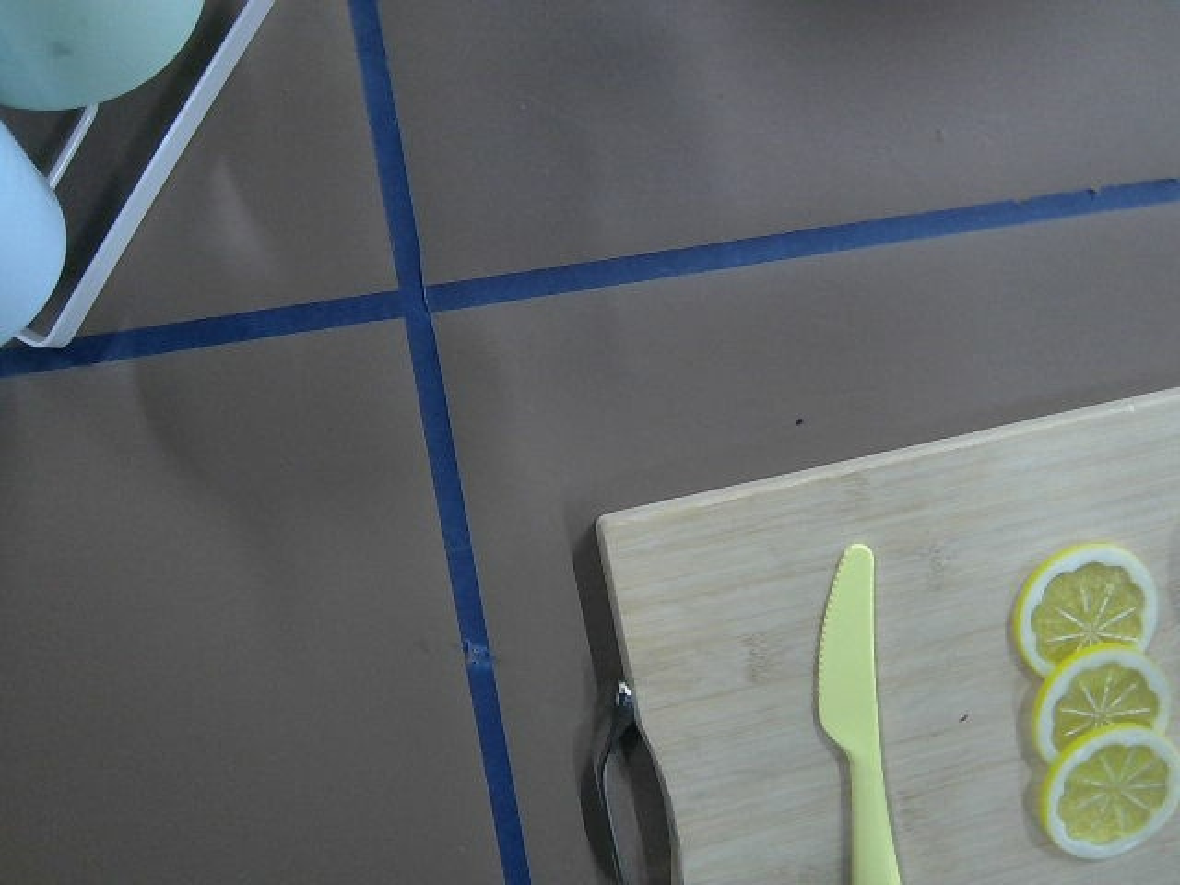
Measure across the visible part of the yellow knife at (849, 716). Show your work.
Real span ≈ 2.2 cm
Edges: (821, 719), (876, 714)
Apparent span = √((876 - 821)² + (719 - 714)²) = 55 px
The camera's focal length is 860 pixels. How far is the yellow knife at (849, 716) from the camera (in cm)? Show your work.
Distance = focal length × real span / apparent span = 860 × 2.2 / 55 = 34.4 cm
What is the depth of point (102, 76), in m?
0.206
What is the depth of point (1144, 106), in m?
0.337
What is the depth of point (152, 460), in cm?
30.7
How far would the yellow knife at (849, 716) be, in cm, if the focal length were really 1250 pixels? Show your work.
Distance = focal length × real span / apparent span = 1250 × 2.2 / 55 = 50.0 cm
